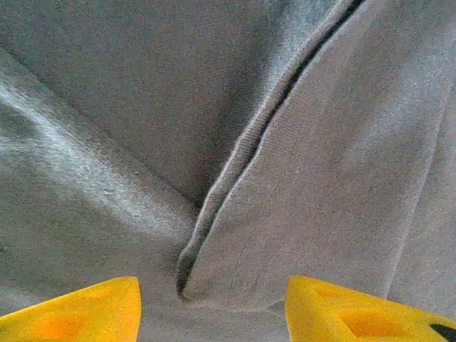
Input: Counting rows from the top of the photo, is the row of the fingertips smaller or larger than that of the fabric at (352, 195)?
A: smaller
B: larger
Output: B
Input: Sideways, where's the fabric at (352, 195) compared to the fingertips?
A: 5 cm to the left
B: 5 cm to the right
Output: B
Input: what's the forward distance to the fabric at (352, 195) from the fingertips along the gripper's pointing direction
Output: 4 cm
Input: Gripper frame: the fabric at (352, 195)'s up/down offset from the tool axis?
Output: 1 cm up
